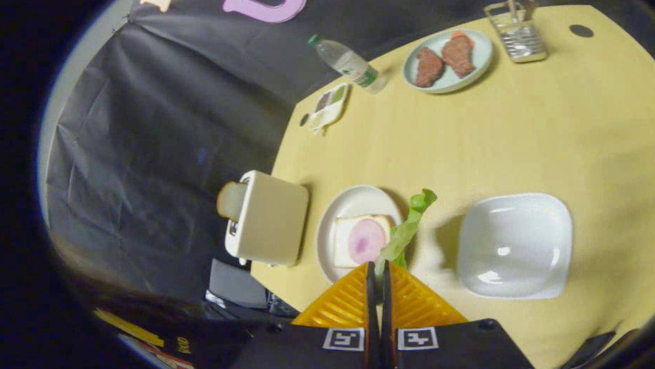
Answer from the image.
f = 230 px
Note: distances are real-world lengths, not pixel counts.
straight-line distance the spot at pixel x=452, y=196 to the spot at pixel x=200, y=130:
102.1 cm.
straight-line distance the spot at pixel x=486, y=41 to the spot at pixel x=197, y=145:
108.5 cm.
straight-line distance the spot at pixel x=326, y=294 to the spot at pixel x=378, y=216:
27.5 cm.
depth of the spot at pixel x=326, y=294:
10.7 cm.
